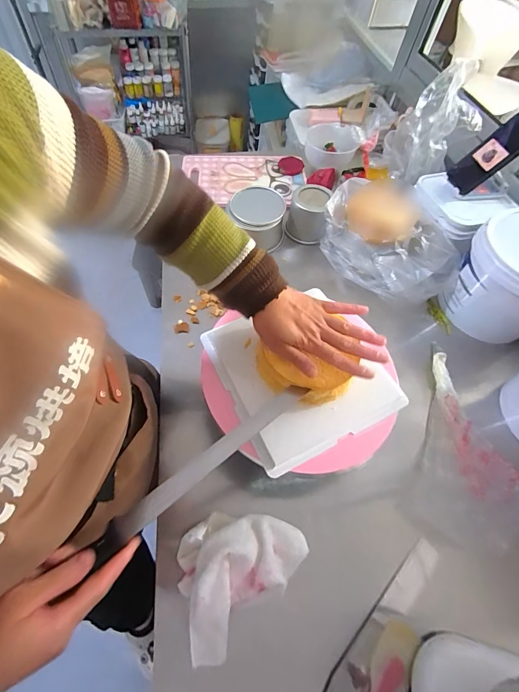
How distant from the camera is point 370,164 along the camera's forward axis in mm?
887

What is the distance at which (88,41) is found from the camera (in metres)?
1.194

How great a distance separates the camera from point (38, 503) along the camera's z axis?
243mm

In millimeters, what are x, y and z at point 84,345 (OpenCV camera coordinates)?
(-150, -3, 278)

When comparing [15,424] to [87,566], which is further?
[87,566]

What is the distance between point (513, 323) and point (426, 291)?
0.151m

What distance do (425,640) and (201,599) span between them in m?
0.294

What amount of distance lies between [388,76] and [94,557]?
1449mm

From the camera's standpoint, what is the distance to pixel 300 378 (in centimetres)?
45.6

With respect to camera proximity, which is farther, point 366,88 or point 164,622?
point 366,88

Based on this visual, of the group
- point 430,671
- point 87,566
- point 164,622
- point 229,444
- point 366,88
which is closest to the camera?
point 87,566

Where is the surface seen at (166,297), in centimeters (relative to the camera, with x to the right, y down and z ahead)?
(-20.7, -11.2, 72.0)

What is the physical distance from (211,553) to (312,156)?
917 mm

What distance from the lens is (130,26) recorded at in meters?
1.146

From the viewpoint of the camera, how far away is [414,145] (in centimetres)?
74.5

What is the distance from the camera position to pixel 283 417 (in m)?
0.510

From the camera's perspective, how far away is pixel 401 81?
3.420 feet

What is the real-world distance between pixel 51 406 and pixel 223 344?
1.001 ft

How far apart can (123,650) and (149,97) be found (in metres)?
2.066

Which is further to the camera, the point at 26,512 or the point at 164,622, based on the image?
the point at 164,622

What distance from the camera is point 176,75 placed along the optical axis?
1442 millimetres

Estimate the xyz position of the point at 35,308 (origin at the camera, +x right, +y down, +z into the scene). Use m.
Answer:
(-0.168, -0.029, 0.234)

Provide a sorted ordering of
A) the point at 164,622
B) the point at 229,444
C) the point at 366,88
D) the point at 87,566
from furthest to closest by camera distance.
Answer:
1. the point at 366,88
2. the point at 164,622
3. the point at 229,444
4. the point at 87,566
